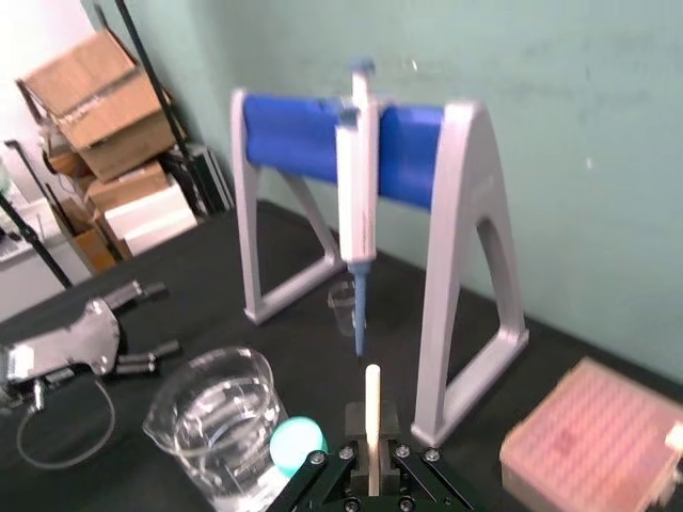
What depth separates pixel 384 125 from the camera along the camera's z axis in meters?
0.306

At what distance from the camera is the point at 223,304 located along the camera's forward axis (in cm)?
60.8

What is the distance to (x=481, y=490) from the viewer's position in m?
0.332

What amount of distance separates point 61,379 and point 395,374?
327 millimetres

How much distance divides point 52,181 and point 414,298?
2431 mm

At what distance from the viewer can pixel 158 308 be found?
0.631 metres

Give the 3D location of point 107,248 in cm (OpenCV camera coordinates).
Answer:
(-121.3, -7.6, 212.4)

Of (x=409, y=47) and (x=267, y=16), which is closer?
(x=409, y=47)

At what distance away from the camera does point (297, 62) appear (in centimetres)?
101.3

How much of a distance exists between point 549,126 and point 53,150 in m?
2.018

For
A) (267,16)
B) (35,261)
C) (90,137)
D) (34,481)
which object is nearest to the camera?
(34,481)

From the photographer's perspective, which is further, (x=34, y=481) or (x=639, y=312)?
(x=639, y=312)

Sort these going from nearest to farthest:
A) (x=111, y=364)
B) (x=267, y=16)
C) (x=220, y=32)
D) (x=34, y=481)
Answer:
(x=111, y=364) → (x=34, y=481) → (x=267, y=16) → (x=220, y=32)

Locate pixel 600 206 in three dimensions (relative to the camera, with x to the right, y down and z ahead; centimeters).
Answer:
(38.4, -8.5, 62.9)

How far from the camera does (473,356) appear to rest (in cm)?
44.6

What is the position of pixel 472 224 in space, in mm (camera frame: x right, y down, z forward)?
(88, -27, 292)

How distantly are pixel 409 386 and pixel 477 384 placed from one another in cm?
6.9

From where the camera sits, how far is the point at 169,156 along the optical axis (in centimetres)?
172.8

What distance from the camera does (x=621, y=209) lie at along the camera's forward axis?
23.92 inches

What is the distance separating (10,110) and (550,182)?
2.520m

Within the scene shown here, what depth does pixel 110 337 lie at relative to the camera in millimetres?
406

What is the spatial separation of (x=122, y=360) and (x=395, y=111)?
33.4cm

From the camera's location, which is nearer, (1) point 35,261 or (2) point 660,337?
(2) point 660,337
